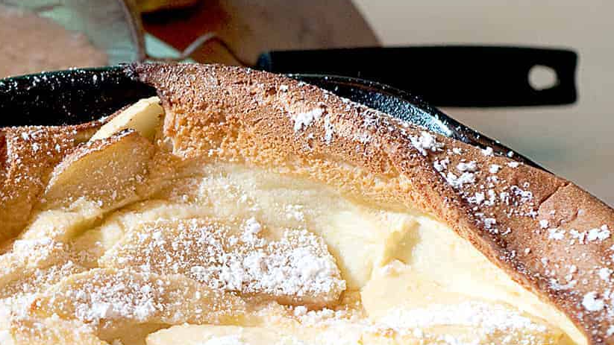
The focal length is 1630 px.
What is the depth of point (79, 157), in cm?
41.8
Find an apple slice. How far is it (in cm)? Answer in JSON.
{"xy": [235, 258], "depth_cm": 41.1}
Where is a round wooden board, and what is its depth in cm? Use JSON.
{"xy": [265, 10], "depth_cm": 60.7}
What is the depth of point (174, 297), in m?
0.397
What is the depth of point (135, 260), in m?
0.403
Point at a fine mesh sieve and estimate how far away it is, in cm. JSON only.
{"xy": [24, 8], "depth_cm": 56.5}
